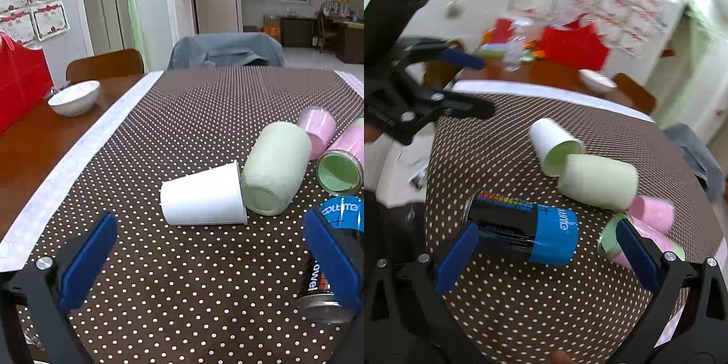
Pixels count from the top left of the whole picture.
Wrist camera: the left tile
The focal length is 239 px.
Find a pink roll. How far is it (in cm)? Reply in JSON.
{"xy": [318, 129], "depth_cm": 32.5}
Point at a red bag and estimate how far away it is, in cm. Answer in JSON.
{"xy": [8, 87], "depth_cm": 60.3}
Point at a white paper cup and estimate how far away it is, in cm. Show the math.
Position in the image: (203, 195)
Edges: (196, 173), (206, 225)
Size in pixels = √((206 − 196)² + (225 − 173)²) = 53 px
Actual size ≈ 5.7 cm
Distance from the camera = focal length × actual size ÷ size in pixels = 239 × 5.7 ÷ 53 = 25.7 cm
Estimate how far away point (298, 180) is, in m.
0.260
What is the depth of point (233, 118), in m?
0.481
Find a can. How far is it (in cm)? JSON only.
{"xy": [357, 218], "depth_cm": 17.8}
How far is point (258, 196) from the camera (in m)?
0.251
